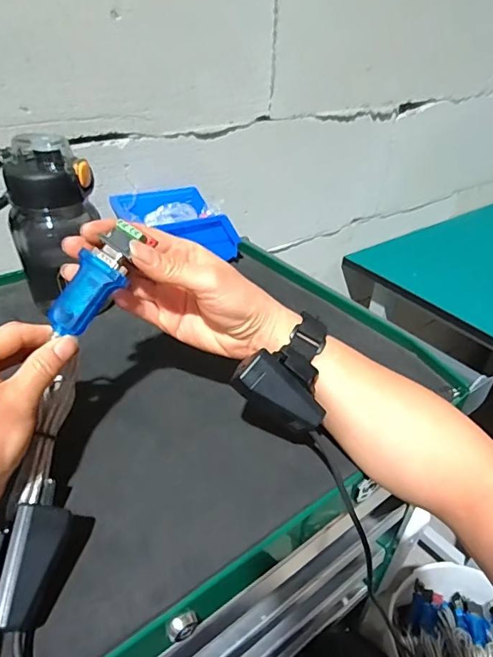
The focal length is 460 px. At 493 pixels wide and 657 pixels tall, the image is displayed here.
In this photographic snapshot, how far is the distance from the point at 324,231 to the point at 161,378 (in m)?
0.586

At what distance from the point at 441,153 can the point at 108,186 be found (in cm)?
76.5

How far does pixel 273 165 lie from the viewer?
0.783 metres

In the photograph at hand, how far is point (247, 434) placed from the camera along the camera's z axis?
39.0 centimetres

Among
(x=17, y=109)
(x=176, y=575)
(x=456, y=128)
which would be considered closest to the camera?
(x=176, y=575)

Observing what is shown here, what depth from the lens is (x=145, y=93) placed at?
2.041 ft

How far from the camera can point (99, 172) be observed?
622mm

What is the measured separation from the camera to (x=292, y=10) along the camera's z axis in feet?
2.297

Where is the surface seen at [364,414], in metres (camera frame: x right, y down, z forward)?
(0.090, 0.068, 0.340)

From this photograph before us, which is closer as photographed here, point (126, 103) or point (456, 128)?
point (126, 103)

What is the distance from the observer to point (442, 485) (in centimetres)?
32.0

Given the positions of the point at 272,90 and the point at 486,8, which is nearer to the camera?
the point at 272,90

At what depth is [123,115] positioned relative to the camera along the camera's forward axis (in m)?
0.616

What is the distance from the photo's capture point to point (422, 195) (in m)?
1.107

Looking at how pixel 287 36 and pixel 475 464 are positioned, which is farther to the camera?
pixel 287 36

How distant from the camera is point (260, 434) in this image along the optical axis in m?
0.390

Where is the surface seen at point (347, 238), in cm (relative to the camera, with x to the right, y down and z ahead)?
(21.1, -17.2, 98.9)

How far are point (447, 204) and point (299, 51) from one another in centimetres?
61.9

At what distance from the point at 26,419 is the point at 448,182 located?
3.688 feet

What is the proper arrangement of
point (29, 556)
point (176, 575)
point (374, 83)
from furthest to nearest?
point (374, 83), point (176, 575), point (29, 556)

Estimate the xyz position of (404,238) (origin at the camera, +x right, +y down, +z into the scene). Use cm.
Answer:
(34.6, -18.2, 103.4)

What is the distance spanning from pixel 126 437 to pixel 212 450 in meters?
0.072

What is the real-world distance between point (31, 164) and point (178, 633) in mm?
431
